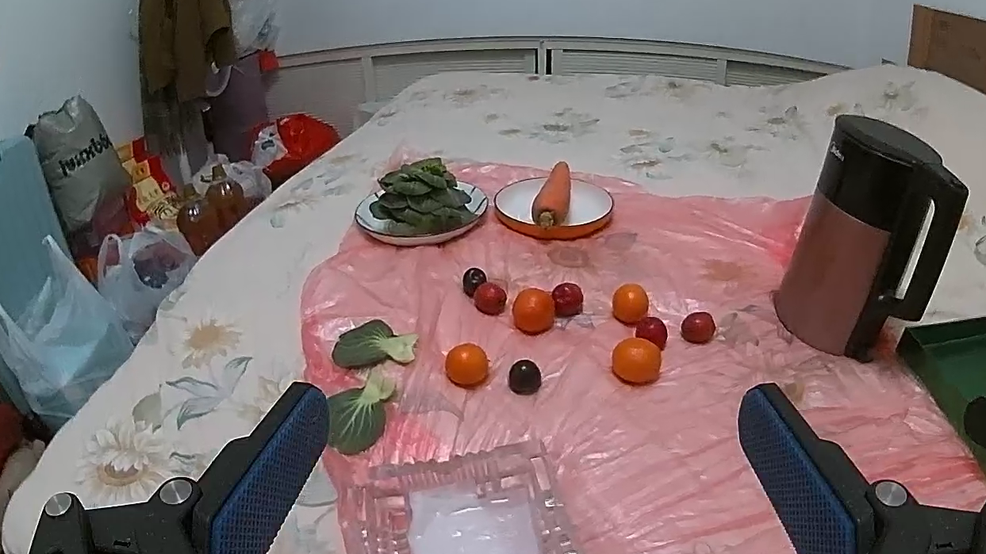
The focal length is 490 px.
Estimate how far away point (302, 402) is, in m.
0.097
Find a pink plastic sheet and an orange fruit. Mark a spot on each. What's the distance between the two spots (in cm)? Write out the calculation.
Pink plastic sheet: pixel (687, 546), depth ≈ 26.1 cm
Orange fruit: pixel (634, 361), depth ≈ 41.0 cm
Difference in the image plane ≈ 9.6 cm
Depth difference = 41.0 − 26.1 = 14.9 cm
Total distance = √(difference in the image plane² + depth difference²) = √(9.6² + 14.9²) = 17.7 cm
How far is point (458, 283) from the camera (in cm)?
54.1
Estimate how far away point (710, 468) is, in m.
0.318
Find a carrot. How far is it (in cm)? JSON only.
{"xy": [550, 207], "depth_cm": 63.0}
